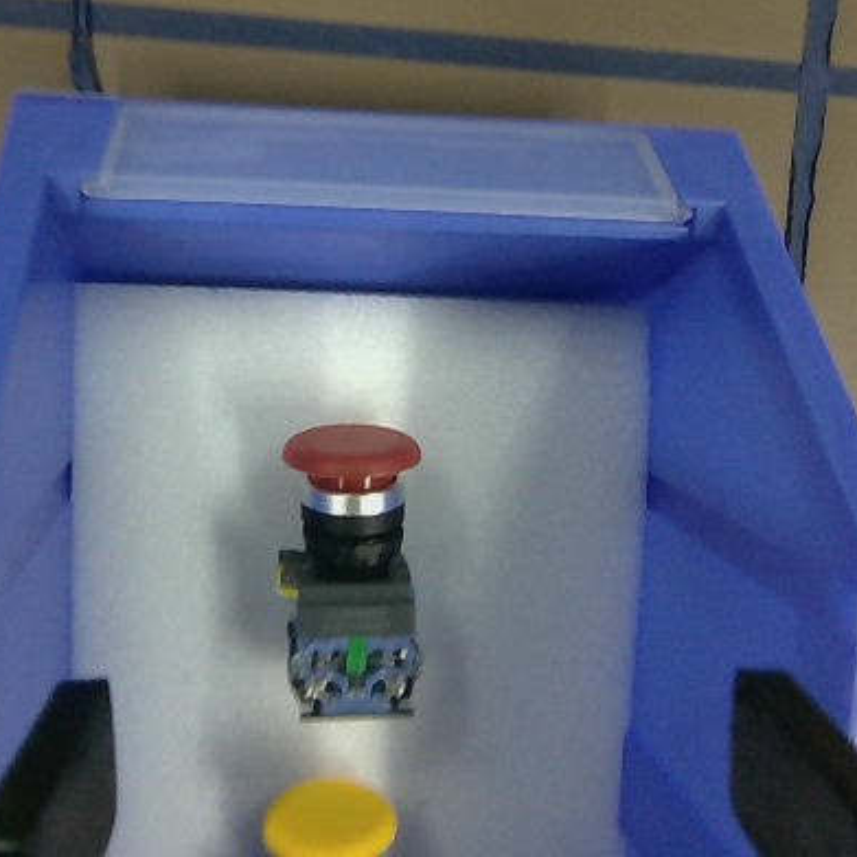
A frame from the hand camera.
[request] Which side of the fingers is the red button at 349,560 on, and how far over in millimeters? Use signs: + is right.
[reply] -10
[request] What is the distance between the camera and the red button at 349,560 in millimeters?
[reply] 275
